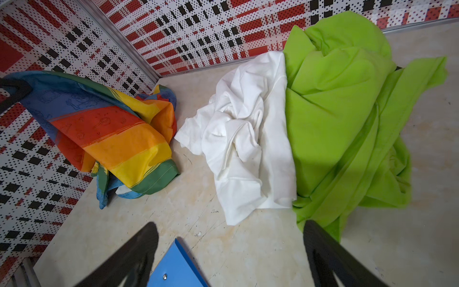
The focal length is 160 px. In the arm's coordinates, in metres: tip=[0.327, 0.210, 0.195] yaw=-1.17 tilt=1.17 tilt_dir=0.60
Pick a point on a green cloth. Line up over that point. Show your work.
Green cloth: at (351, 99)
Spot straight below the gripper: (282, 255)
Error right in the picture: about 0.122 m
Error up in the picture: about 0.126 m
Picture right, in the arm's axes = (cos(yaw), sin(yaw)) = (cos(-1.17), sin(-1.17)) = (0.390, -0.921)
Picture up, in the arm's axes = (-sin(yaw), cos(yaw)) = (0.921, 0.390)
Move = error right * picture right + error up * picture up = 0.122 * (0.390, -0.921) + 0.126 * (0.921, 0.390) = (0.164, -0.063) m
Goal = tip + move = (0.327, 0.210) + (0.164, -0.063) = (0.491, 0.147) m
Length of the move = sqrt(0.164^2 + (-0.063)^2) = 0.176 m
Lined up before the move (within 0.02 m)? 0.176 >= 0.02, so no
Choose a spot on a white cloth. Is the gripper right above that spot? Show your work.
White cloth: at (236, 129)
Spot straight below the gripper: (282, 255)
Error right in the picture: about -0.020 m
Error up in the picture: about 0.138 m
Picture right, in the arm's axes = (cos(yaw), sin(yaw)) = (cos(-1.17), sin(-1.17)) = (0.390, -0.921)
Picture up, in the arm's axes = (-sin(yaw), cos(yaw)) = (0.921, 0.390)
Move = error right * picture right + error up * picture up = -0.020 * (0.390, -0.921) + 0.138 * (0.921, 0.390) = (0.119, 0.072) m
Goal = tip + move = (0.327, 0.210) + (0.119, 0.072) = (0.446, 0.282) m
Length of the move = sqrt(0.119^2 + 0.072^2) = 0.139 m
Lined up (within 0.02 m)? 0.139 >= 0.02, so no
